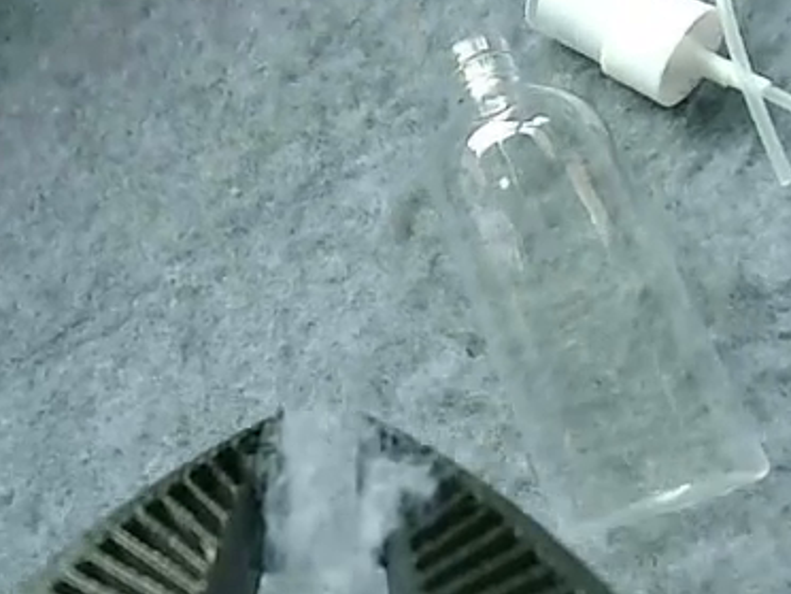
With the gripper opened to 9 cm, will the loose bottle located at column 583, row 314 fit between the fingers? Yes or no? yes
If you measured the loose bottle located at column 583, row 314 with a tape, what would you get along its longest side? 11.6 cm
Estimate depth: the loose bottle located at column 583, row 314. 21.3 cm
